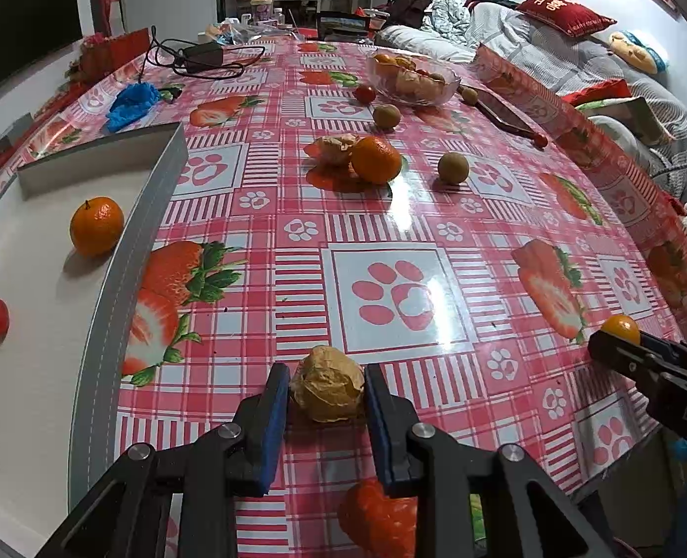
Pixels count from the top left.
is the camera less than 40 cm away from the surface at column 67, row 246
A) No
B) Yes
Answer: B
What's the length of the vector from the surface at column 467, row 322 to the surface at column 488, row 169?
A) 8.4 cm
B) 17.9 cm
C) 38.3 cm
Answer: B
Would you say the surface at column 497, row 194 lies more than 10 cm from where the camera is?
A) No
B) Yes
Answer: B
How distant is the surface at column 497, row 194 from the surface at column 67, row 246?
A) 72.2 cm
B) 33.3 cm
Answer: B
What's the spatial distance between the surface at column 411, row 413 and the surface at column 75, row 354?
A) 4.2 cm
B) 15.8 cm
C) 30.7 cm
D) 8.2 cm
Answer: B
The surface at column 75, row 354 or the surface at column 411, row 413, farther from camera?
A) the surface at column 75, row 354
B) the surface at column 411, row 413
Answer: A
Looking at this photo, what's the depth of the surface at column 467, row 322?
A) 28.5 cm
B) 14.8 cm
C) 7.7 cm
Answer: B
